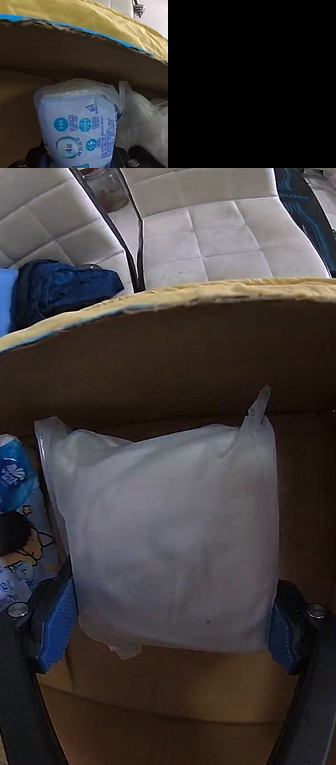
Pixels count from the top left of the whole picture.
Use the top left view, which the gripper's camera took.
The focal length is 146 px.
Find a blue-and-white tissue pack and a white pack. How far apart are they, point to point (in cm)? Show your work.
Blue-and-white tissue pack: pixel (79, 139), depth ~ 7.6 cm
White pack: pixel (152, 126), depth ~ 12.1 cm
Difference across the image ~ 7.0 cm
Depth difference = 12.1 - 7.6 = 4.5 cm
Distance = sqrt(difference across the image**2 + depth difference**2) = sqrt(7.0**2 + 4.5**2) = 8.3 cm
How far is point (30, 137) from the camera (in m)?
0.153
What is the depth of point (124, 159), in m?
0.083
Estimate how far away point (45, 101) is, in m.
0.071
